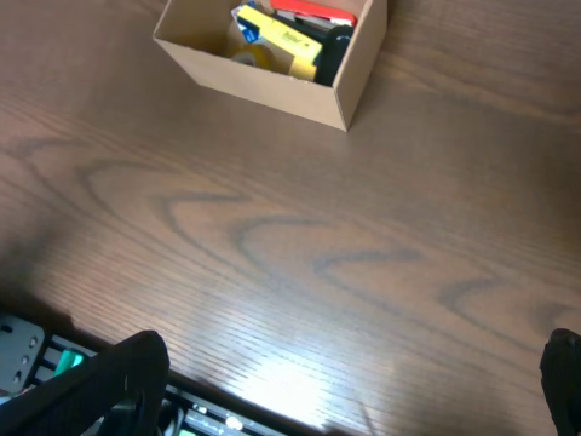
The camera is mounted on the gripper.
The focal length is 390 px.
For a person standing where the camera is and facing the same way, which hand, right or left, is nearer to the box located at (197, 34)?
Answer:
left
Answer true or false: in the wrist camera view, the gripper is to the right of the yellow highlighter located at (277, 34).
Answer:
true
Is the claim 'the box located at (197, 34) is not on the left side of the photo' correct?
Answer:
no
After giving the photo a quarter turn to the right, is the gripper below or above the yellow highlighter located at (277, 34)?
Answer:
below
